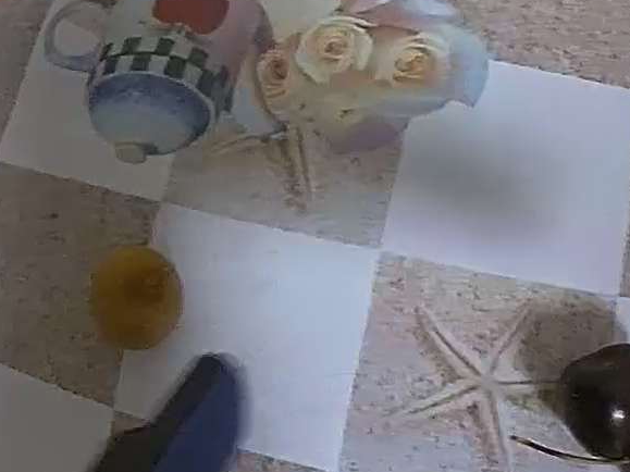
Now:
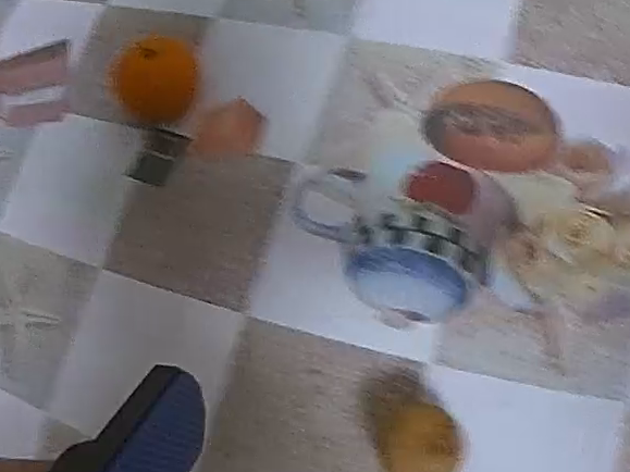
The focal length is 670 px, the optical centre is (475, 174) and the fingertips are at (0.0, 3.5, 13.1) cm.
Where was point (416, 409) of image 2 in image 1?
[135, 253]
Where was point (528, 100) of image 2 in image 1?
out of view
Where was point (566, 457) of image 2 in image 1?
[303, 311]
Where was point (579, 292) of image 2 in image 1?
[331, 116]
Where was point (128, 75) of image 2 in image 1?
out of view
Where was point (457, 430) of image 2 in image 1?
[172, 275]
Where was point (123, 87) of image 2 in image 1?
out of view
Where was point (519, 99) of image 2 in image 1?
out of view
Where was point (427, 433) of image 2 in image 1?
[133, 278]
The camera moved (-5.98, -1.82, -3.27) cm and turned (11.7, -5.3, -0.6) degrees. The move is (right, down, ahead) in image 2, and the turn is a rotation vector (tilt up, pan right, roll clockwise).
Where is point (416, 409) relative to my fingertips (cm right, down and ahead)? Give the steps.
In image 1: (135, 253)
Lens distortion: too large to triangulate
Estimated depth: about 19.1 cm
Right of the camera: about -1.8 cm
Down from the camera: about 7.0 cm
Offset = (right, down, depth) - fingertips = (-1.8, 7.0, 19.1) - (0.0, 3.5, 13.1) = (-1.8, 3.5, 6.0) cm
Between the fingers? no
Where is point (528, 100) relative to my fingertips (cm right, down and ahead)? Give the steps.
In image 1: out of view, so can't triangulate
Estimated depth: about 26.1 cm
Right of the camera = (x - centre x) * depth / focal length = (528 - 475) * 26.1 / 670 = 2.1 cm
Down from the camera = (y - centre y) * depth / focal length = (100 - 174) * 26.1 / 670 = -2.9 cm
Offset = (right, down, depth) - fingertips = (2.1, -2.9, 26.1) - (0.0, 3.5, 13.1) = (2.1, -6.4, 13.0) cm
Between the fingers? no
